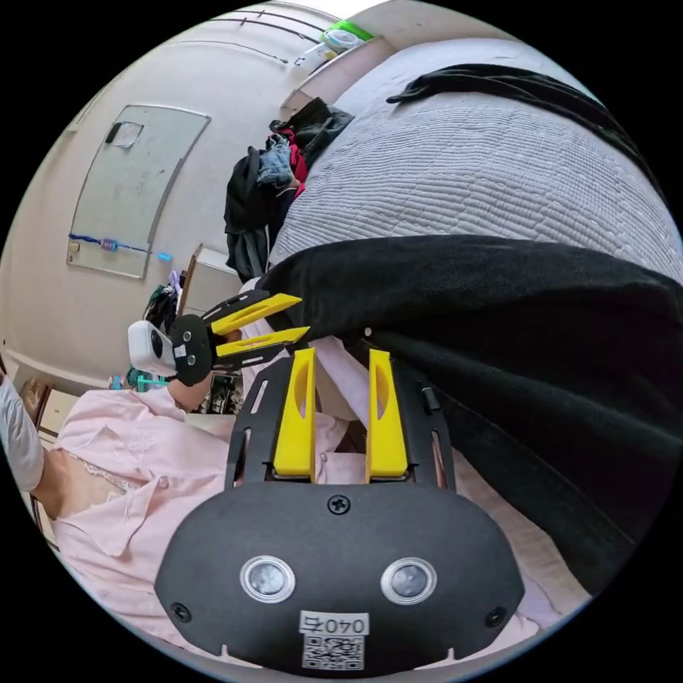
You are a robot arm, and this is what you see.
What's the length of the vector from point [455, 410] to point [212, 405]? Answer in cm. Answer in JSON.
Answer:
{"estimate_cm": 209.7}
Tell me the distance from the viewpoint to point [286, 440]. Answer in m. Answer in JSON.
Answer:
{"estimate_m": 0.067}
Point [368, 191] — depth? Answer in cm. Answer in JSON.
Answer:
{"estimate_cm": 23.1}
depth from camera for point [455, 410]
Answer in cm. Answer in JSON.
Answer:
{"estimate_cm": 11.8}
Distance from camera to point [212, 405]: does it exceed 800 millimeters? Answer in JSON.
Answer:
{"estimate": true}
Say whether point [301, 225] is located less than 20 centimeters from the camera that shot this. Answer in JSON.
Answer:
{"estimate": false}
